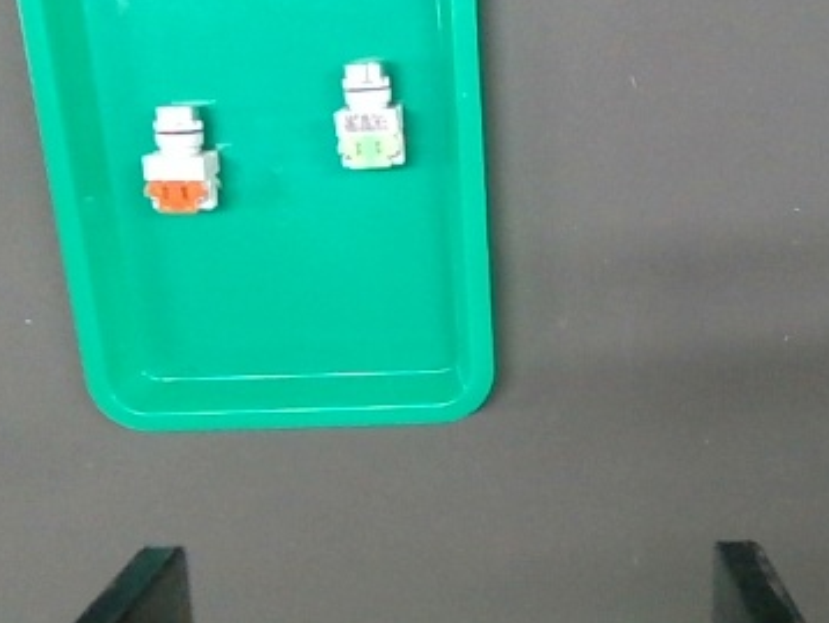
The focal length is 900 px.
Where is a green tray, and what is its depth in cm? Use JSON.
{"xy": [323, 299], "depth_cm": 58.7}
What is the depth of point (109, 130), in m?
0.560
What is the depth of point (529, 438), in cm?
61.2
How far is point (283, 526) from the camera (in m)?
0.634
